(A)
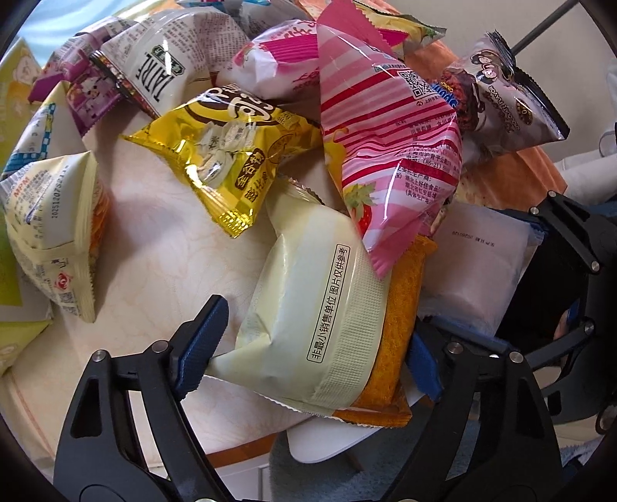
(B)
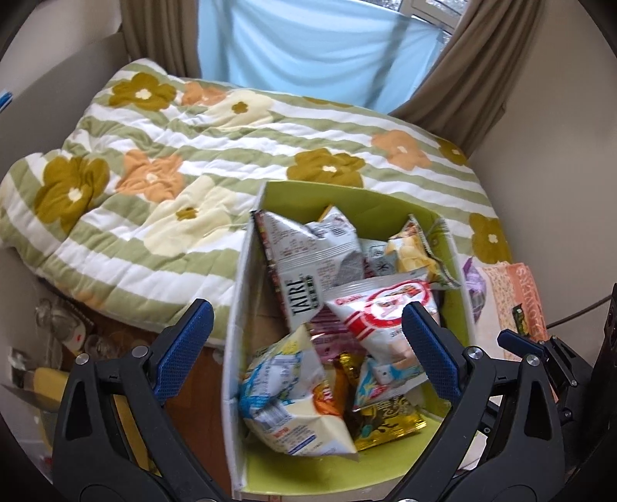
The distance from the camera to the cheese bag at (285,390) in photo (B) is 0.157 meters.
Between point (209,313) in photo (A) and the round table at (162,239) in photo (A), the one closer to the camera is point (209,313) in photo (A).
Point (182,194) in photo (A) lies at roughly 0.125 meters from the camera.
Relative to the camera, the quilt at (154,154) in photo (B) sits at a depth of 0.618 meters.
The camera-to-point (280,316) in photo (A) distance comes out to 0.079 meters.
